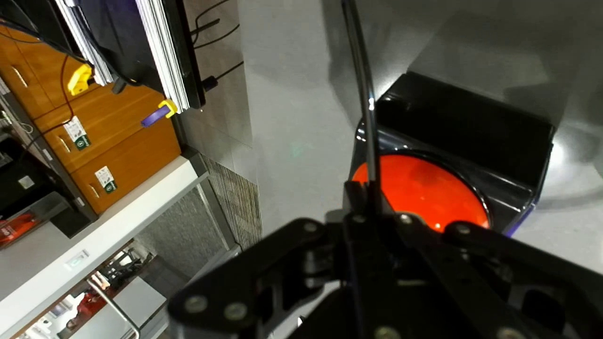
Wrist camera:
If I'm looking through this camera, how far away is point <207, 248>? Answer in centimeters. 357.8
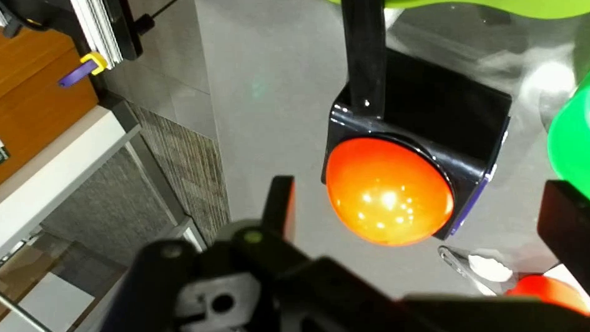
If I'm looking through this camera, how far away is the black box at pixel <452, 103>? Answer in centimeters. 29.5
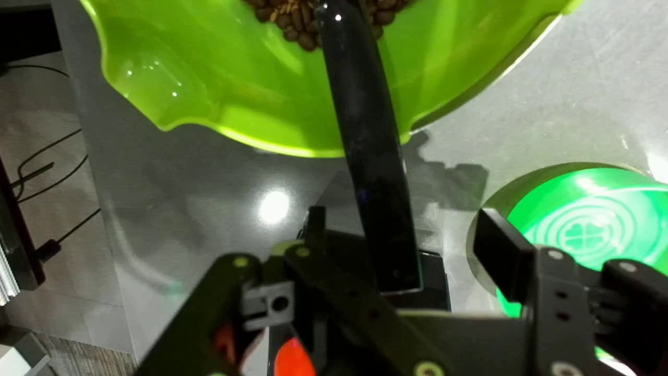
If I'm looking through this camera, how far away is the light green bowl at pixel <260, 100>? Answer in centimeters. 18.3
